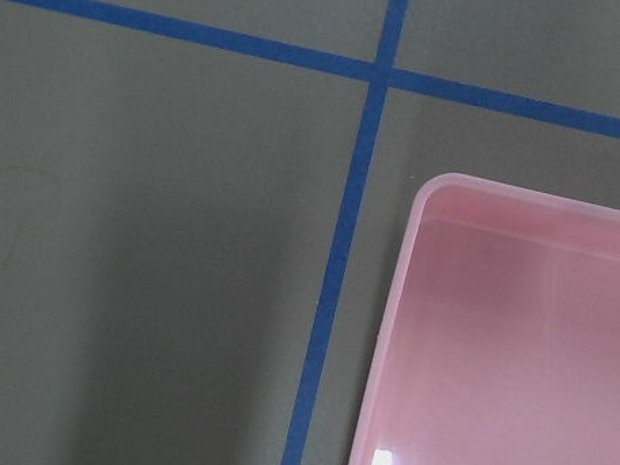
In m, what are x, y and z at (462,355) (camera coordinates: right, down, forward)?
(0.078, 0.063, 0.317)

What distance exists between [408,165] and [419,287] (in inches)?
2.51

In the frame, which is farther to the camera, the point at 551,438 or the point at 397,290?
the point at 551,438

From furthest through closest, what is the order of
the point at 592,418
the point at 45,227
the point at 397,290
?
the point at 45,227 > the point at 592,418 > the point at 397,290

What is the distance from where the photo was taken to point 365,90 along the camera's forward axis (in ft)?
1.074

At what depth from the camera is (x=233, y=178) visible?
0.332 m

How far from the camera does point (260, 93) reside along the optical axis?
0.331m

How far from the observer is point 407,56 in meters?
0.326

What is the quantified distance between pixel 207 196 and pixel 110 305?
0.076 metres

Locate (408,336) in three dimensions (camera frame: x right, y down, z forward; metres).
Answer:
(0.051, 0.054, 0.320)

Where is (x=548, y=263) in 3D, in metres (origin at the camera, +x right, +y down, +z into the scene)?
(0.122, 0.016, 0.314)

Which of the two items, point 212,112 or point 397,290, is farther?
point 212,112

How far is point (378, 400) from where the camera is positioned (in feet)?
1.050

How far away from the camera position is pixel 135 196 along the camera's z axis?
0.336 m

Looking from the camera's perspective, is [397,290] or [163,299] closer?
[397,290]

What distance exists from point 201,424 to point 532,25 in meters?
0.270

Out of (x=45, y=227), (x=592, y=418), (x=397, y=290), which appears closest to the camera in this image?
(x=397, y=290)

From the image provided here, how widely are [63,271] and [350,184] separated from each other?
0.157 metres

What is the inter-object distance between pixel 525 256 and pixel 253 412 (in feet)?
0.532

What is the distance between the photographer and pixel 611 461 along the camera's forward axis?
310 millimetres

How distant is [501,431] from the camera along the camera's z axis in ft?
1.033

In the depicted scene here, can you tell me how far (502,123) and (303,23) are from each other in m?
0.115

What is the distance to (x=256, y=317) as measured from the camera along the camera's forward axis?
330 millimetres
